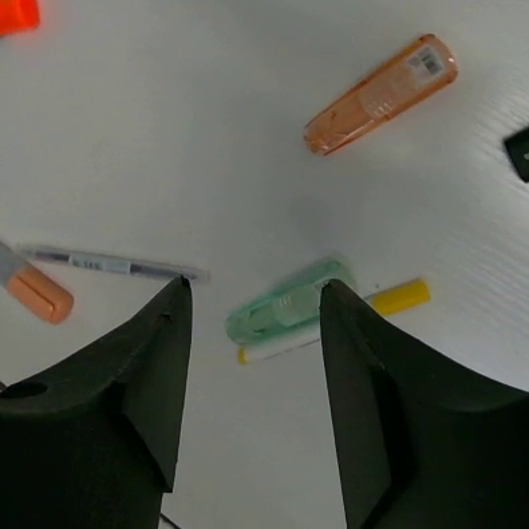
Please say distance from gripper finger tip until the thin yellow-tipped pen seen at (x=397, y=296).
I'd put it at 16.2 centimeters.

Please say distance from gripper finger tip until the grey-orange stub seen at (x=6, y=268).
I'd put it at 28.8 centimeters.

